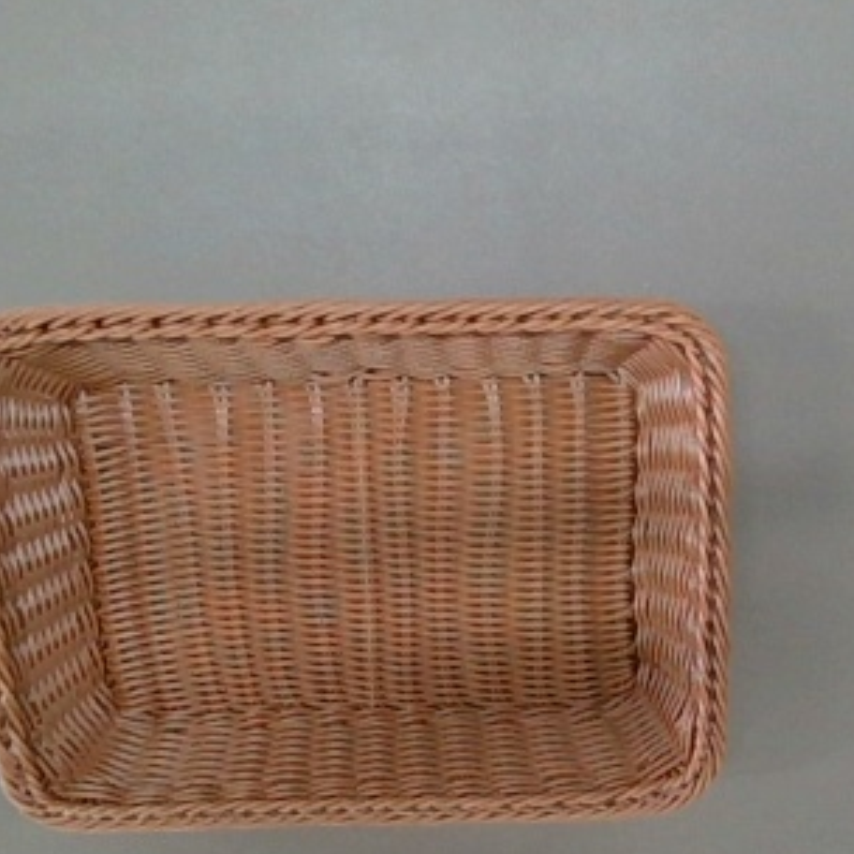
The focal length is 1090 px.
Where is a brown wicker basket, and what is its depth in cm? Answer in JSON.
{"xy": [330, 316], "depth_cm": 47.6}
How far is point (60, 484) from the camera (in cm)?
52.4
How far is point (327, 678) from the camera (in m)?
0.56
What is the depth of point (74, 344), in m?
0.48
